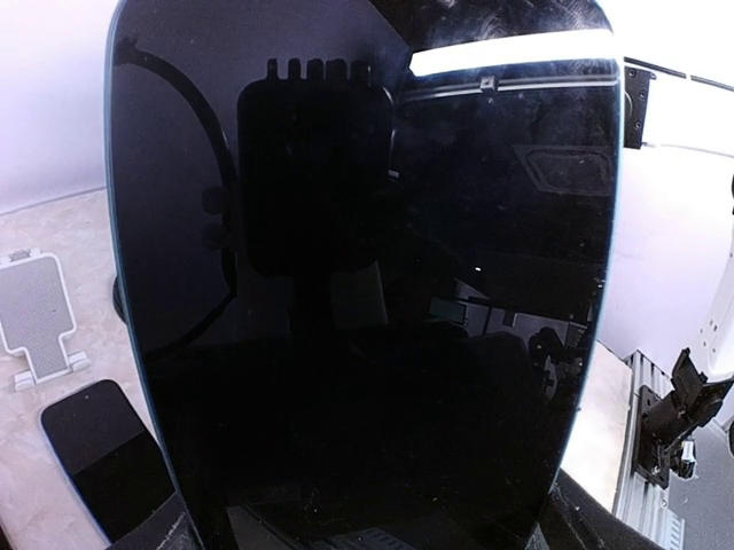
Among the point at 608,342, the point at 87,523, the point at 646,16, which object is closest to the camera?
the point at 87,523

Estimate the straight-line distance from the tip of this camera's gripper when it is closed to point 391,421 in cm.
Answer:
4.5

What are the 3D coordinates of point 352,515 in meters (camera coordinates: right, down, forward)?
(-0.003, 0.042, 0.063)

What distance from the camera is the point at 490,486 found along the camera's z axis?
6.6 cm

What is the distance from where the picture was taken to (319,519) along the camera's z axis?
6.3 centimetres

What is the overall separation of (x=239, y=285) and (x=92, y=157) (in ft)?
1.739

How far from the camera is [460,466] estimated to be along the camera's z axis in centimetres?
6.3

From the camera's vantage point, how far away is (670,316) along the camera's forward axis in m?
0.585

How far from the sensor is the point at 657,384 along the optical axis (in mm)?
576

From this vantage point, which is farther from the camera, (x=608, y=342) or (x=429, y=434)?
(x=608, y=342)

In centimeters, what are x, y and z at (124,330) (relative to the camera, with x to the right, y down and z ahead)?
(-21.4, 4.8, 30.9)

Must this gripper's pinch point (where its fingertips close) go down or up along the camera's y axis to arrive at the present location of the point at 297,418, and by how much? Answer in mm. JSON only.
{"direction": "up", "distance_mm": 30}

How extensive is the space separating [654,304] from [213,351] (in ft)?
2.503

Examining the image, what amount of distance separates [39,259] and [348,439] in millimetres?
318

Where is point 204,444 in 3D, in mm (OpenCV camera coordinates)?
(-26, 26, 56)

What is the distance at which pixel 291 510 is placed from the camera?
6.1 centimetres

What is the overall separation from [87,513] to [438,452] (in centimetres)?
26.2

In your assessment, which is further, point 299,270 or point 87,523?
point 87,523

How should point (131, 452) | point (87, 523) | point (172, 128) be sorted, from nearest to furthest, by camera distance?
1. point (172, 128)
2. point (87, 523)
3. point (131, 452)

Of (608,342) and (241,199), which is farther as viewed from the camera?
(608,342)

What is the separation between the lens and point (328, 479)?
0.199ft

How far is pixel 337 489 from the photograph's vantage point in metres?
0.061

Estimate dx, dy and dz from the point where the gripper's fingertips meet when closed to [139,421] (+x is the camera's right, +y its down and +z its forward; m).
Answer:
(-0.166, 0.054, 0.152)

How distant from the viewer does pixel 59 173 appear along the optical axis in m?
0.397

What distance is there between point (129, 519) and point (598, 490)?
1.453 ft

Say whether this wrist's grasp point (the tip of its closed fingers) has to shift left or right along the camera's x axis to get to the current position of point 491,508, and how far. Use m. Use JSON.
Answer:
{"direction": "right", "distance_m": 0.023}

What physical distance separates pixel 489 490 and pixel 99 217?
48.7cm
